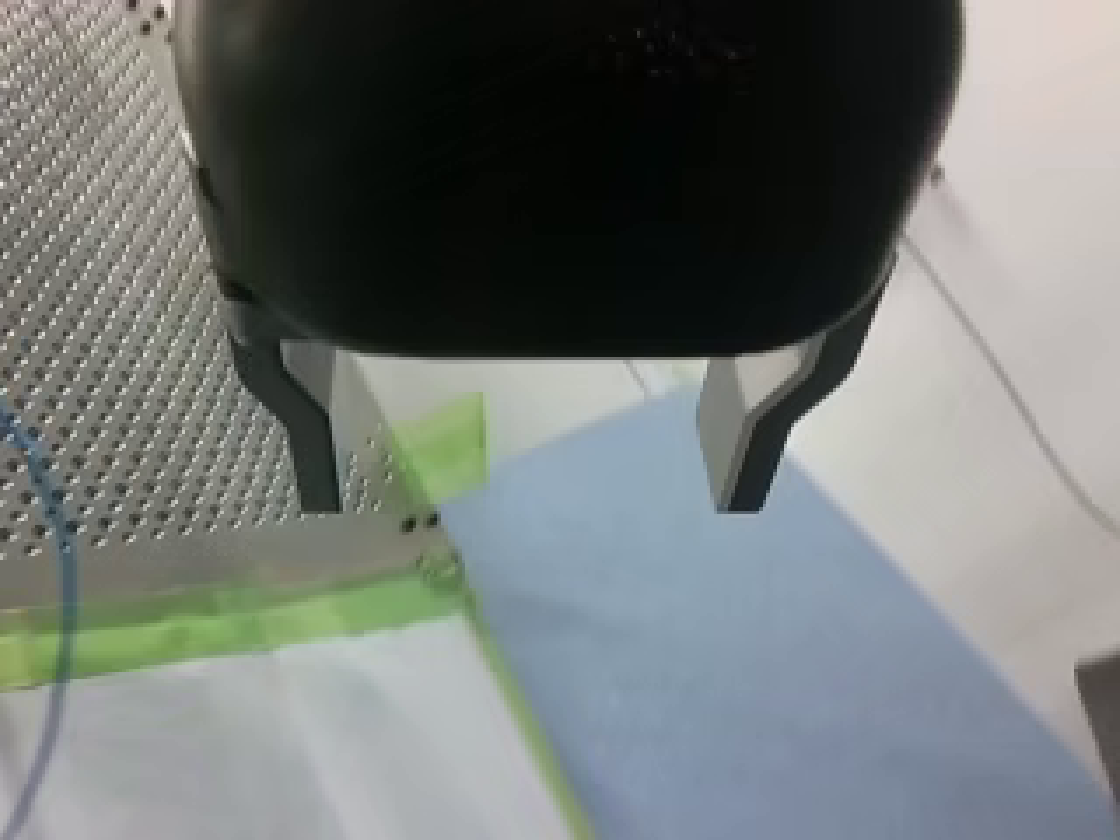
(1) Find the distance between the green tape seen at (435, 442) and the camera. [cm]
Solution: About 84.8 cm
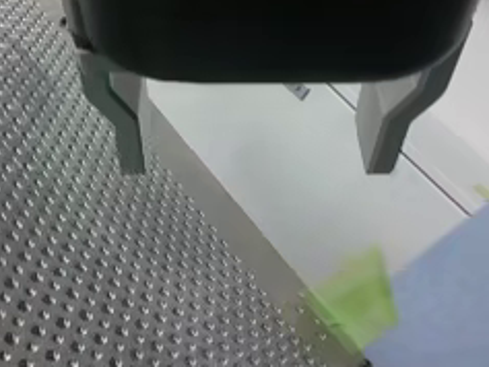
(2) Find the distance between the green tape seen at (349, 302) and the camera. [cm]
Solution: About 61.8 cm
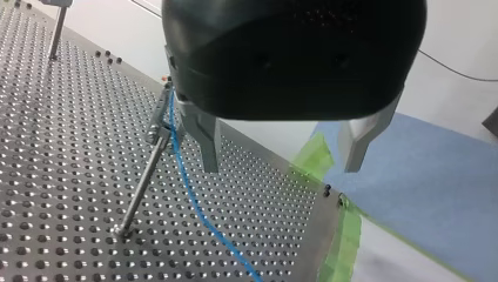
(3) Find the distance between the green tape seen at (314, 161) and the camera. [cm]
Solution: About 71.9 cm
